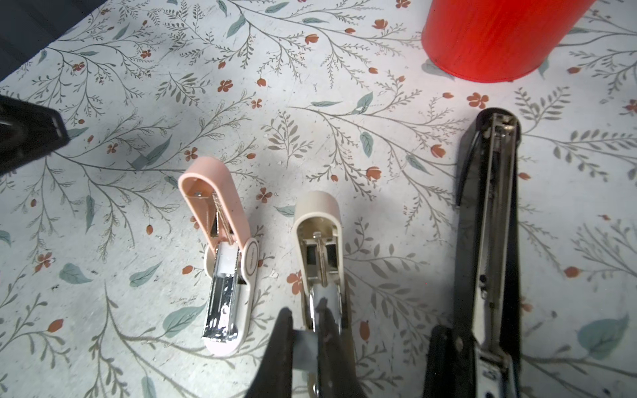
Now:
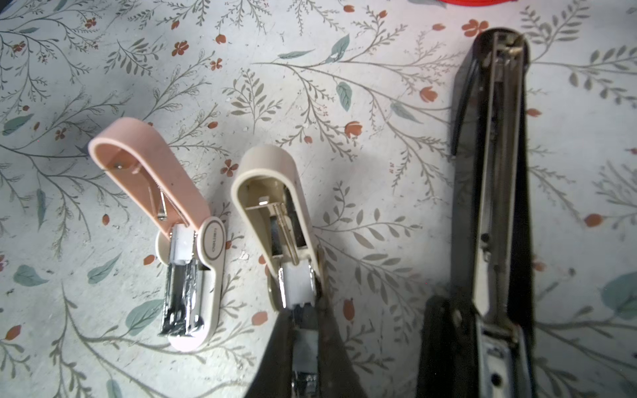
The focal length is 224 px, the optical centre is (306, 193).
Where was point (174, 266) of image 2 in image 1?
[217, 278]
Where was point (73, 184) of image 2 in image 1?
[121, 195]
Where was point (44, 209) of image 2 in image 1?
[92, 214]
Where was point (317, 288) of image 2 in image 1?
[342, 309]
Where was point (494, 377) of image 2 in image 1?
[488, 395]
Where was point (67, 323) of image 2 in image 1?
[108, 321]
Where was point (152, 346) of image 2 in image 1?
[186, 348]
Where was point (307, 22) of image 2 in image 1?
[337, 77]
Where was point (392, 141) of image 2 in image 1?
[406, 187]
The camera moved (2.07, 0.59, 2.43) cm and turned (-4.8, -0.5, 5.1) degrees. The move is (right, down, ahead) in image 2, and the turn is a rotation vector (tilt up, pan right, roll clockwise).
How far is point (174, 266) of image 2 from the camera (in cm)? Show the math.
Match in image 1: (217, 278)
Lens distortion: small
Without the rotation = (217, 278) rotated by (4.8, 0.5, -5.1) degrees = (229, 264)
Disparity in x = 229 − 174 = 55 px
Pixels from centre = 229 − 306 = -77 px
Depth = (focal length × move right − pixels from centre × move ahead) / disparity = (224 × 2.07 − (-77) × 2.43) / 55 = (463.68 − (-187.11)) / 55 = 650.79 / 55 = 11.8 cm
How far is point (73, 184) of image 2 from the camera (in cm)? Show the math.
Match in image 1: (121, 195)
Lens distortion: small
Without the rotation = (121, 195) rotated by (4.8, 0.5, -5.1) degrees = (124, 193)
Disparity in x = 124 − 73 = 51 px
Pixels from centre = 124 − 306 = -182 px
Depth = (focal length × move right − pixels from centre × move ahead) / disparity = (224 × 2.07 − (-182) × 2.43) / 51 = (463.68 − (-442.26)) / 51 = 905.94 / 51 = 17.8 cm
